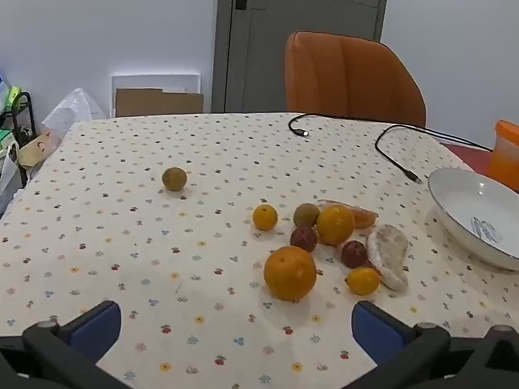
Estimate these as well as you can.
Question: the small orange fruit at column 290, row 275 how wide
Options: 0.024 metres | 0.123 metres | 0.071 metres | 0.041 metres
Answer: 0.041 metres

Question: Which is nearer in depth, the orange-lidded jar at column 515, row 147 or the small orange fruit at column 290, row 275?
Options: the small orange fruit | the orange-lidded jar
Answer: the small orange fruit

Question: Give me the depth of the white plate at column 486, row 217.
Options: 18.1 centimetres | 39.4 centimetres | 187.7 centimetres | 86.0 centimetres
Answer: 39.4 centimetres

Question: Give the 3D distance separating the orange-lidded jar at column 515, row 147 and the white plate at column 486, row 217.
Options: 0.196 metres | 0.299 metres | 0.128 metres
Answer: 0.196 metres

